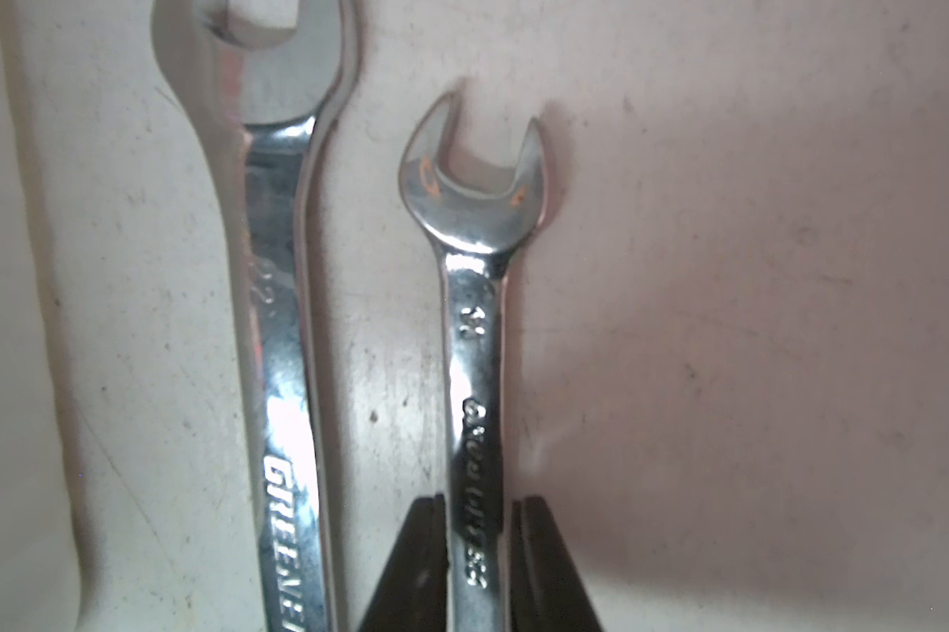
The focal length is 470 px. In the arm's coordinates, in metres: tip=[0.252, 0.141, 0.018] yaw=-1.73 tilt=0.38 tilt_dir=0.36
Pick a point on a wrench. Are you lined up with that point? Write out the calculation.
Wrench: pixel (476, 226)
Going straight down, the gripper lands at: (495, 515)
Gap right in the image ≈ -0.004 m
Gap up in the image ≈ 0.056 m
Image right, in the arm's axes = (cos(yaw), sin(yaw)) = (cos(-1.73), sin(-1.73)) = (-0.159, -0.987)
Image up, in the arm's axes = (-sin(yaw), cos(yaw)) = (0.987, -0.159)
Move = gap right * image right + gap up * image up = -0.004 * (-0.159, -0.987) + 0.056 * (0.987, -0.159) = (0.056, -0.005) m
New position = tip + move = (0.252, 0.141) + (0.056, -0.005) = (0.308, 0.136) m
Length of the move = sqrt(0.056^2 + (-0.005)^2) = 0.056 m
Lined up (within 0.02 m)? 0.056 >= 0.02, so no
